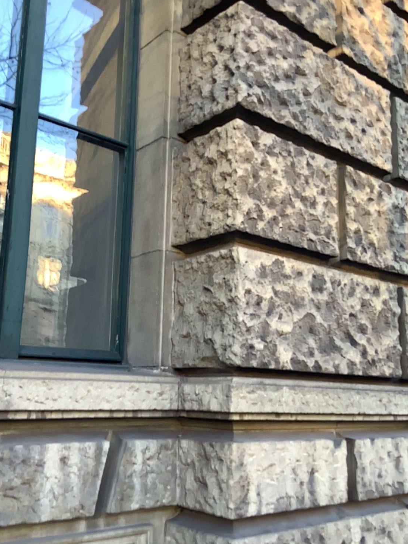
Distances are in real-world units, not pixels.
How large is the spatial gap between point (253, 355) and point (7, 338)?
3.05 feet

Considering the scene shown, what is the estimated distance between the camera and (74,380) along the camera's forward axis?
1998mm

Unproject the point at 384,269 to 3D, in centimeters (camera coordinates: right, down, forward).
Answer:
(86, -1, 284)

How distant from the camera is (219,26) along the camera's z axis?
2485 millimetres

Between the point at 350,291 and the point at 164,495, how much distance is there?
1.19 meters

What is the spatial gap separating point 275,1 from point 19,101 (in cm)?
117

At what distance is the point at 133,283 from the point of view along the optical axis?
254 centimetres

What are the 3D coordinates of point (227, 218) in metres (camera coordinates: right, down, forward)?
(0.09, -0.20, 2.27)

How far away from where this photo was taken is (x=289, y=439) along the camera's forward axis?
92.4 inches

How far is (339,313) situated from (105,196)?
1565mm

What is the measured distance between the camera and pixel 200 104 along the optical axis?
2472 millimetres

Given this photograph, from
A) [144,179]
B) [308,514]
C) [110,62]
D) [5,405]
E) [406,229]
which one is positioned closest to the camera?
[5,405]

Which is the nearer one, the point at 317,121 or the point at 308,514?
the point at 308,514

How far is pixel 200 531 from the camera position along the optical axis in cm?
209

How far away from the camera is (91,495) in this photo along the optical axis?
6.52ft

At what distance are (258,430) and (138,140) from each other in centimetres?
136

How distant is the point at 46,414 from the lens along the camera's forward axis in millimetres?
1923

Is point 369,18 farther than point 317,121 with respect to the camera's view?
Yes

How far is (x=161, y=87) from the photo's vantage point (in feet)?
8.60

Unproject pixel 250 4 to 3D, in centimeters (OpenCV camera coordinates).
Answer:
(19, -112, 246)

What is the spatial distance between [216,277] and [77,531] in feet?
3.35

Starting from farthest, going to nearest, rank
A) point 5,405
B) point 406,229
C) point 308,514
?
point 406,229
point 308,514
point 5,405
